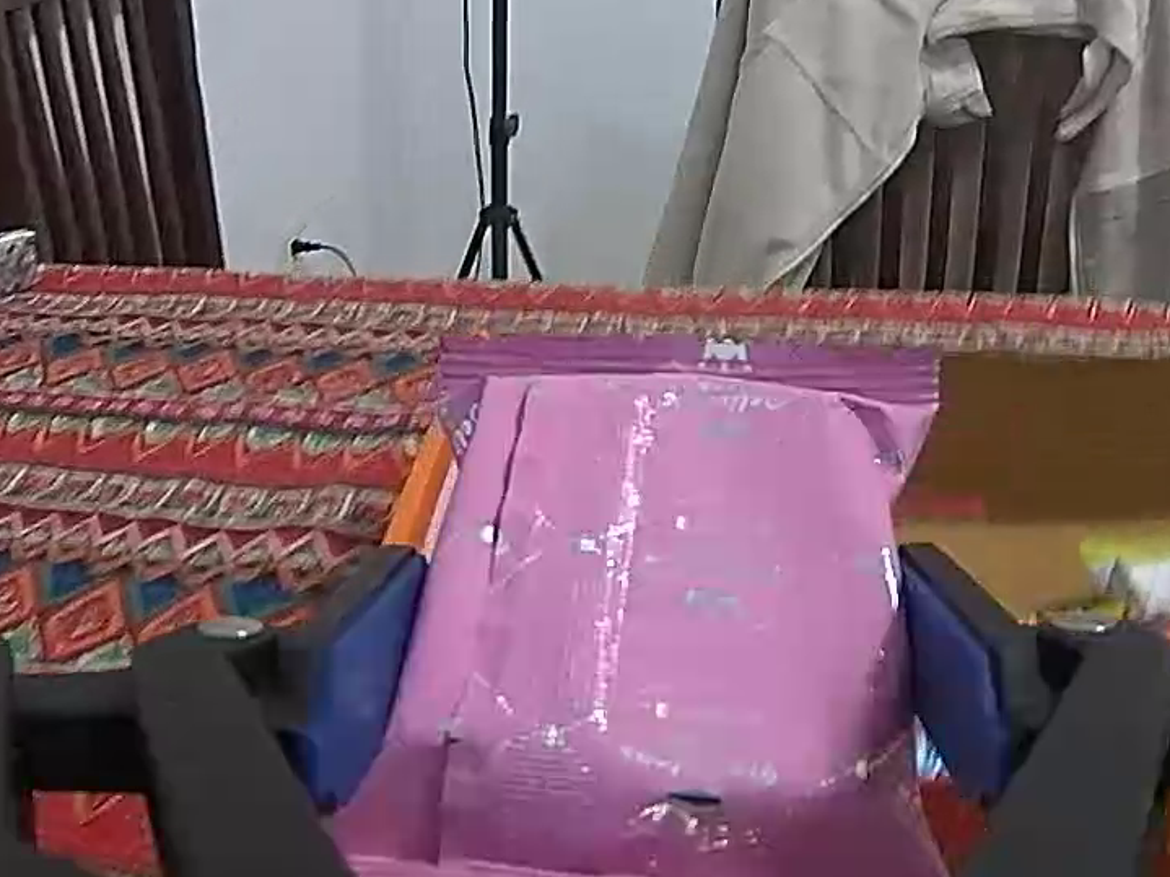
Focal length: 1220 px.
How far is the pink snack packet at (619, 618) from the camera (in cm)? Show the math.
True span: about 5.4 cm
Opposite edges: (419, 605), (906, 637)
Span in the image = sqrt((906 - 419)^2 + (637 - 605)^2) = 488 px
Distance = focal length * true span / span in the image = 1220 * 5.4 / 488 = 13.5 cm
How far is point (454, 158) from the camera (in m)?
1.831
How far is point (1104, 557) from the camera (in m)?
0.423
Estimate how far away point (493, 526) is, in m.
0.142
